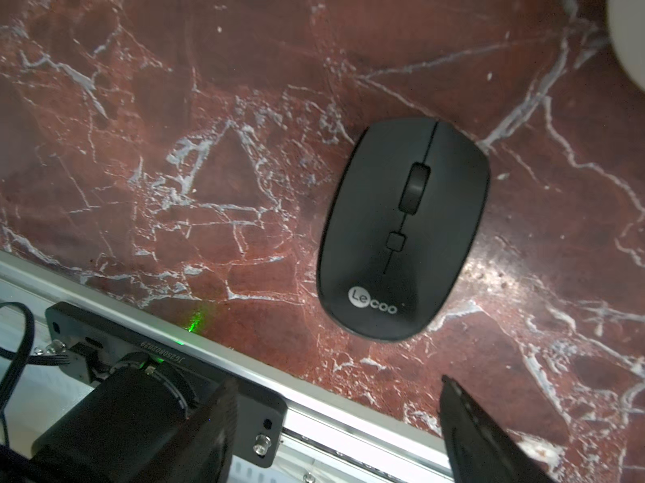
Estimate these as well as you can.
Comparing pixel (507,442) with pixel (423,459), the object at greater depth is pixel (423,459).
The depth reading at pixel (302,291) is 6.1 in.
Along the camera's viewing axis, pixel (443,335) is 5.5 in out.
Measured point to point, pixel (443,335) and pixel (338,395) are 3.2 in apart.
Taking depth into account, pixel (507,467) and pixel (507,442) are 0.3 in apart.
